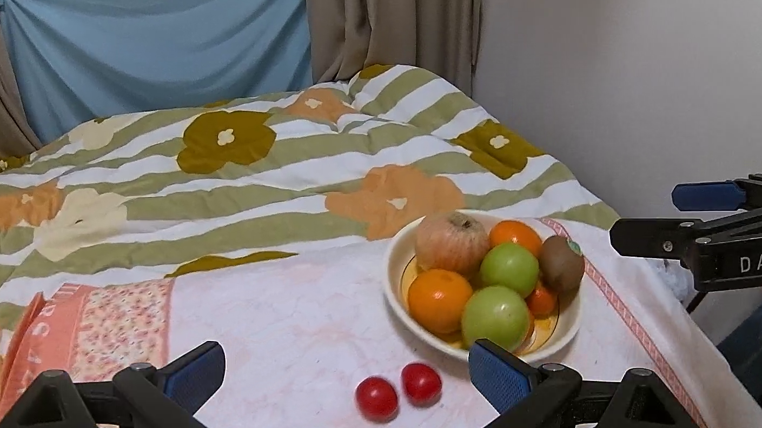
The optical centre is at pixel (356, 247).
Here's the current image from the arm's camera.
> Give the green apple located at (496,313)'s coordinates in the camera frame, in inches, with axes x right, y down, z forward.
4.2, 1.7, 10.8
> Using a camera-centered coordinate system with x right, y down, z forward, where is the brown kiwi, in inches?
7.5, 0.2, 12.6
